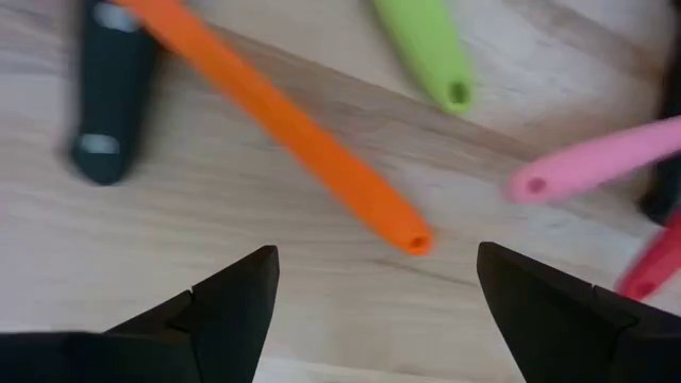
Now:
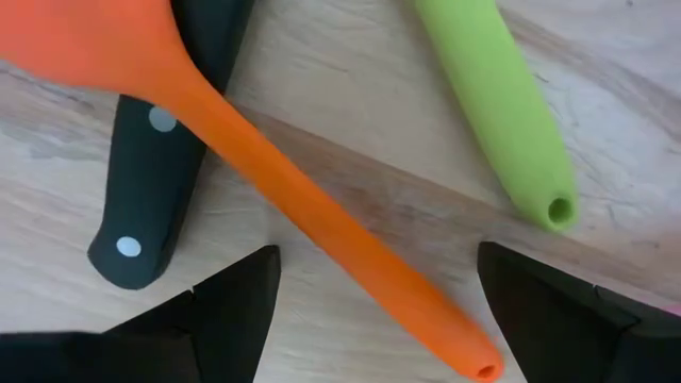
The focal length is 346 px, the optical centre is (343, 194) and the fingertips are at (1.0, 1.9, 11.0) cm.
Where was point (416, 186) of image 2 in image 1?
[347, 84]
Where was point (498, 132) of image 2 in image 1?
[405, 29]
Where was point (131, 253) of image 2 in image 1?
[110, 150]
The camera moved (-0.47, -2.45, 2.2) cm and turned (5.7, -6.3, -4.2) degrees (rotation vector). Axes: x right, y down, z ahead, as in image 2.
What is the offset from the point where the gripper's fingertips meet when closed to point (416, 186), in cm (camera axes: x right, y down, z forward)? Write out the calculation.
Same point in image 1: (347, 84)
Lens distortion: small
Corrected for the turn = (347, 84) rotated by (-5.7, 6.3, 4.2) degrees = (391, 122)
Disparity in y = 122 - 186 = -64 px
Pixels from centre = 122 - 194 = -72 px
Depth = (focal length * move down - pixels from centre * move ahead) / disparity = (346 * (-2.45) - (-72) * 2.2) / (-64) = (-847.7 - (-158.4)) / (-64) = -689.3 / (-64) = 10.8 cm
Right of the camera = (x - centre x) * depth / focal length = (416 - 343) * 10.8 / 346 = 2.3 cm
Down from the camera = (y - centre y) * depth / focal length = (186 - 194) * 10.8 / 346 = -0.2 cm
From the fingertips = (right, down, depth) - fingertips = (2.3, -0.2, 10.8) - (1.0, 1.9, 11.0) = (1.3, -2.1, -0.2) cm
If I closed now, would that point be between the fingertips? no
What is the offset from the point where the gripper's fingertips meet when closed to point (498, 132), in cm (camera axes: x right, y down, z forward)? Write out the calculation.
Same point in image 1: (405, 29)
Lens distortion: small
Corrected for the turn = (405, 29) rotated by (-5.7, 6.3, 4.2) degrees = (452, 72)
Disparity in y = 72 - 132 = -60 px
Pixels from centre = 72 - 194 = -122 px
Depth = (focal length * move down - pixels from centre * move ahead) / disparity = (346 * (-2.45) - (-122) * 2.2) / (-60) = (-847.7 - (-268.4)) / (-60) = -579.3 / (-60) = 9.7 cm
Right of the camera = (x - centre x) * depth / focal length = (498 - 343) * 9.7 / 346 = 4.3 cm
Down from the camera = (y - centre y) * depth / focal length = (132 - 194) * 9.7 / 346 = -1.7 cm
From the fingertips = (right, down, depth) - fingertips = (4.3, -1.7, 9.7) - (1.0, 1.9, 11.0) = (3.3, -3.6, -1.3) cm
If I closed now, would that point be between the fingertips? no
